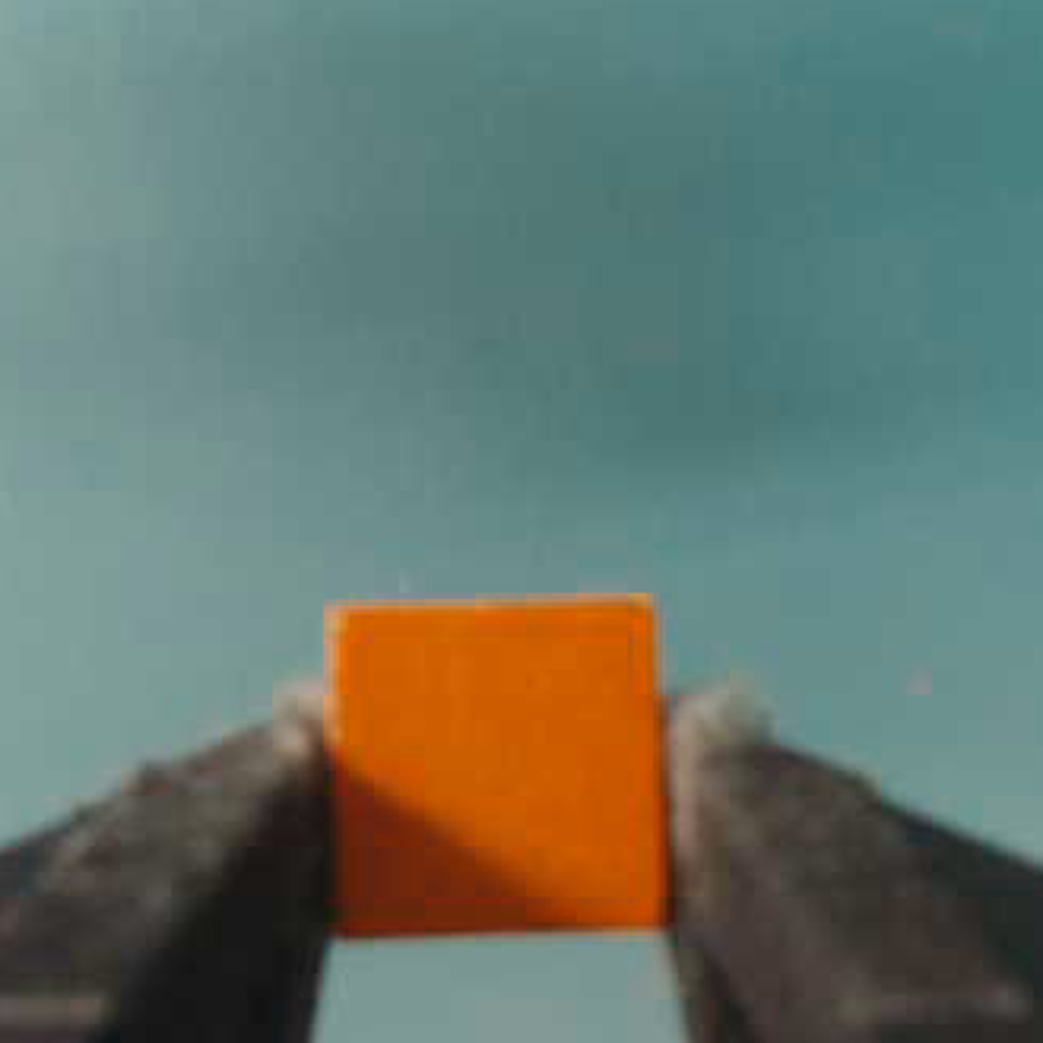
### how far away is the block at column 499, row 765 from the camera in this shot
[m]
0.146 metres

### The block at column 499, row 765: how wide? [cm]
2.3 centimetres

